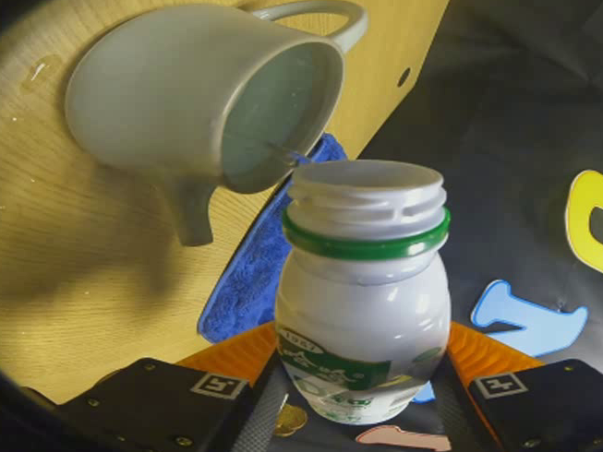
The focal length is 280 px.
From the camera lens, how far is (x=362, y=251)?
0.226ft

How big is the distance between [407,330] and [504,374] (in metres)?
0.043

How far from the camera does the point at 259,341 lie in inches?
4.53

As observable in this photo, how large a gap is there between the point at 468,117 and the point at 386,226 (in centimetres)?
56.6

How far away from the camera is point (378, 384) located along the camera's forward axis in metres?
0.084

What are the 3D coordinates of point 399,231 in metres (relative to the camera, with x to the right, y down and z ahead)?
(0.025, 0.001, 0.069)

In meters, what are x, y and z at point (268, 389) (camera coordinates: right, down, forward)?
(-0.015, 0.069, 0.086)

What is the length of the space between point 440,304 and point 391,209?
0.045 m

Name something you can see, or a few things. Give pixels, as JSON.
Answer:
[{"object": "white water bottle", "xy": [364, 308]}, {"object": "blue cloth coaster", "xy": [253, 279]}, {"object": "pale teapot", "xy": [167, 96]}]

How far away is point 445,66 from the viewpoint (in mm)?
436

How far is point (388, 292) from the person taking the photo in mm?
75

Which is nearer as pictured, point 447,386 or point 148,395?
point 148,395

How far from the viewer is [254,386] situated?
8.0cm

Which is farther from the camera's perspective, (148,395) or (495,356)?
(495,356)

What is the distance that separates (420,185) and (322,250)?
32 mm

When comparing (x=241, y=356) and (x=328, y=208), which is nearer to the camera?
(x=328, y=208)

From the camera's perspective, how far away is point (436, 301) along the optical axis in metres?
0.081

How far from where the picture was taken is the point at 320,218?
7.3 centimetres
